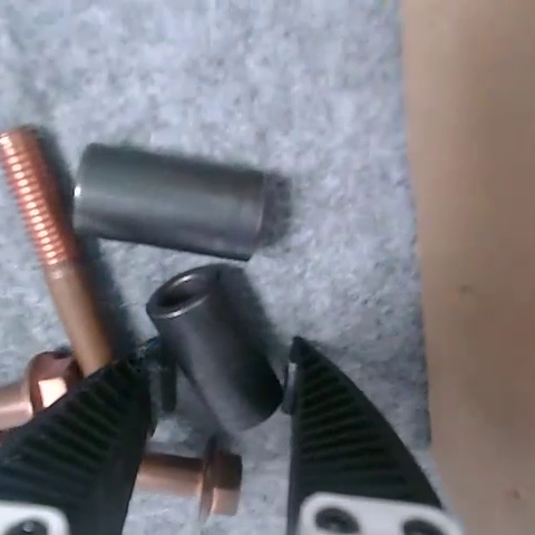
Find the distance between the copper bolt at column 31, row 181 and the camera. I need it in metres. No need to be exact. Measured from the camera, the copper bolt at column 31, row 181 is 0.10 metres away.
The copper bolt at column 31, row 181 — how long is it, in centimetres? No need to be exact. The overall length of the copper bolt at column 31, row 181 works out to 5 centimetres.
